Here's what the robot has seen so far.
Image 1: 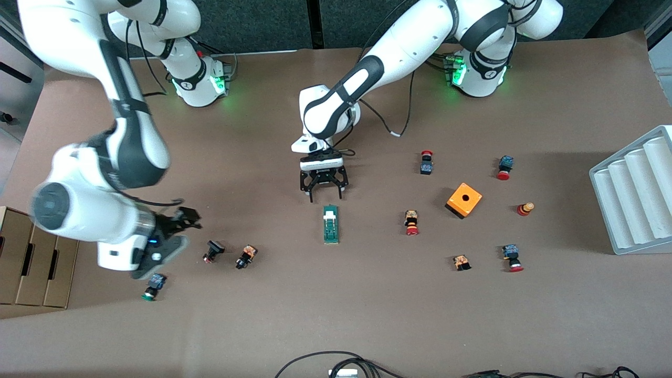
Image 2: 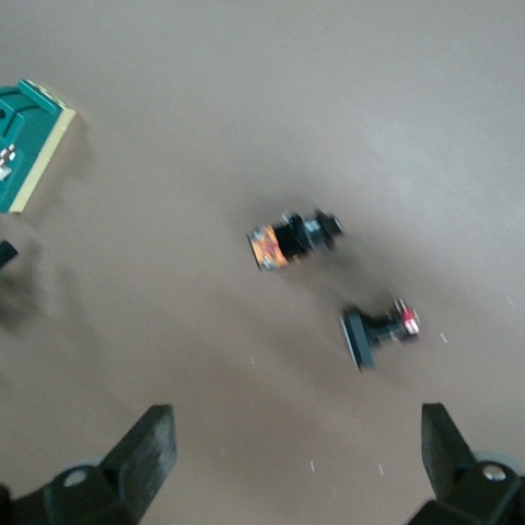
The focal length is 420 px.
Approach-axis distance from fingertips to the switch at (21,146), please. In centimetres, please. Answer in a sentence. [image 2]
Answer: The remaining forward travel before the fingers are even with the switch at (21,146) is 23.4 centimetres.
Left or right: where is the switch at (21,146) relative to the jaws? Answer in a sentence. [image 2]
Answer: Compared with the jaws, the switch at (21,146) is off to the left.
